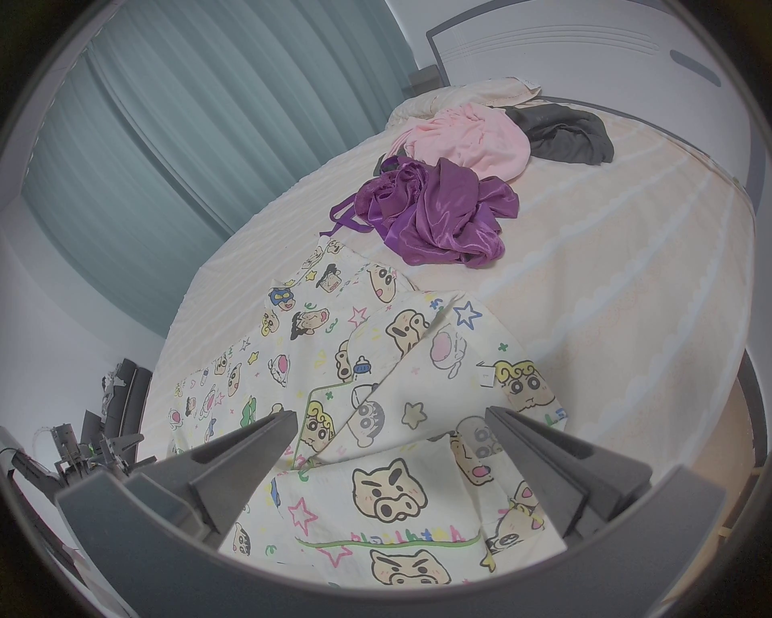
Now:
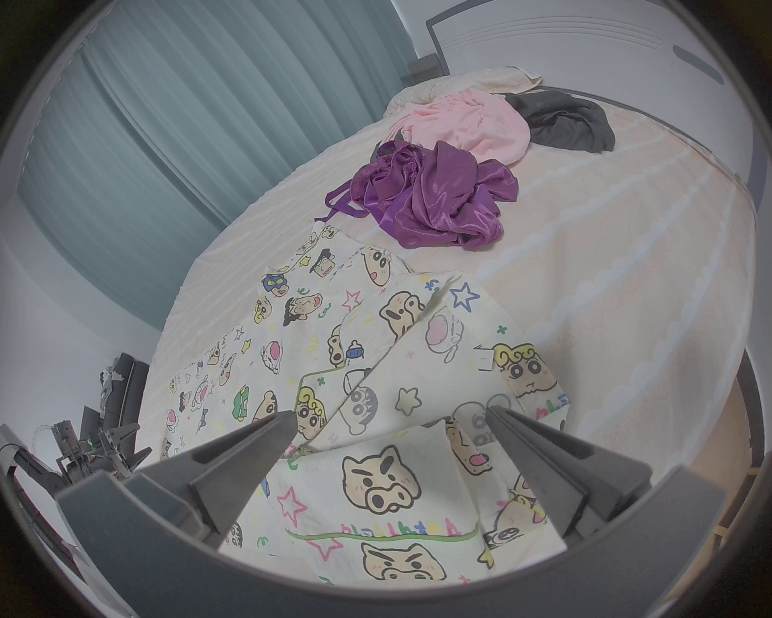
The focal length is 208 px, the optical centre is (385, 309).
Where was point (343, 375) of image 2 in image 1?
[350, 390]
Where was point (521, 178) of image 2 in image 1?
[521, 194]
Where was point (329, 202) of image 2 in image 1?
[334, 216]
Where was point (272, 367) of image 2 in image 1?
[280, 380]
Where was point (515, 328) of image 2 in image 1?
[516, 346]
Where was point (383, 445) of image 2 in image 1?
[392, 458]
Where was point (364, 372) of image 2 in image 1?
[372, 387]
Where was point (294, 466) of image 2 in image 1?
[304, 478]
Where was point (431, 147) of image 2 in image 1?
[433, 164]
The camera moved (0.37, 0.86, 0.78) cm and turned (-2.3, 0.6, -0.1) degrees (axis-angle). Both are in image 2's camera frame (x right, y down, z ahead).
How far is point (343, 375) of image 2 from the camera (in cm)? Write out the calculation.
In image 1: (350, 390)
Lens distortion: small
With the camera's turn undone = (350, 390) rotated by (2.3, -0.6, 0.1) degrees = (348, 381)
Shift in y = 381 − 375 = 6 px, too small to triangulate
Depth by eye ≈ 18.4 cm
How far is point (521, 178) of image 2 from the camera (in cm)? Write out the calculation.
In image 1: (521, 194)
Lens distortion: too large to triangulate
Depth by eye ≈ 23.0 cm
